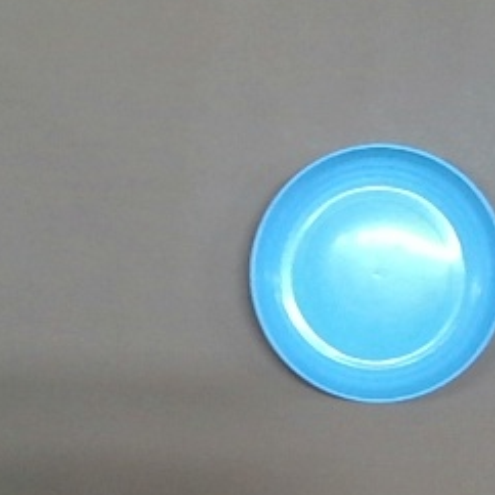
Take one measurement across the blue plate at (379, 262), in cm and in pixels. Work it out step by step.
Physical size ~ 19.7 cm
Opposite edges: (379, 146), (379, 401)
Apparent size = 401 - 146 = 255 px
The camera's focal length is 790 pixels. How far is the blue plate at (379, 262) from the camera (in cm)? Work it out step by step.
Depth = focal length * physical size / apparent size = 790 * 19.7 / 255 = 61.0 cm
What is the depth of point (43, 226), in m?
0.63
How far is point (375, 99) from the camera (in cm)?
62.0
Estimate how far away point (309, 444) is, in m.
0.64
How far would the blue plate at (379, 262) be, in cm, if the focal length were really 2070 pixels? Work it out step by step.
Depth = focal length * physical size / apparent size = 2070 * 19.7 / 255 = 159.9 cm
